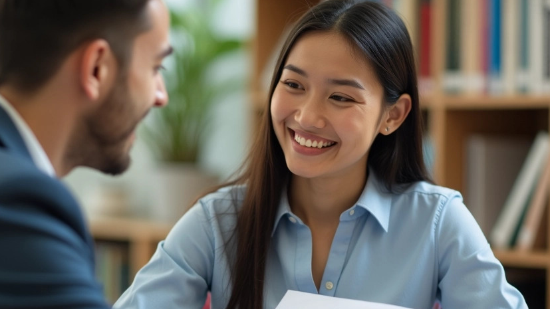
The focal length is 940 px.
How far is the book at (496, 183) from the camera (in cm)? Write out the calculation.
Edges: (529, 139), (485, 236)
Real size ≈ 34.6 cm
Size in pixels = √((529 − 485)² + (236 − 139)²) = 107 px
Depth = focal length × real size / size in pixels = 940 × 34.6 / 107 = 304.0 cm
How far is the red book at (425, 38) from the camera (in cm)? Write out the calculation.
Edges: (425, 0), (424, 77)
Real size ≈ 26.2 cm
Size in pixels = √((425 − 424)² + (77 − 0)²) = 77 px
Depth = focal length × real size / size in pixels = 940 × 26.2 / 77 = 319.8 cm
